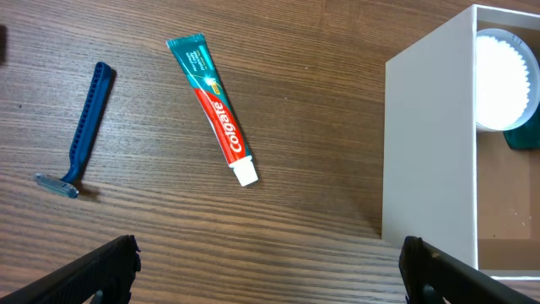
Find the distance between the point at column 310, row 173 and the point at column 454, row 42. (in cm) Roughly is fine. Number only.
15
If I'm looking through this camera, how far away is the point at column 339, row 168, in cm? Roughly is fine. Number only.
27
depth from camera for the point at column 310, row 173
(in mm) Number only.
266
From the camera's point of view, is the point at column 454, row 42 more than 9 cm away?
yes
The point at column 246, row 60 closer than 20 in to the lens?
yes
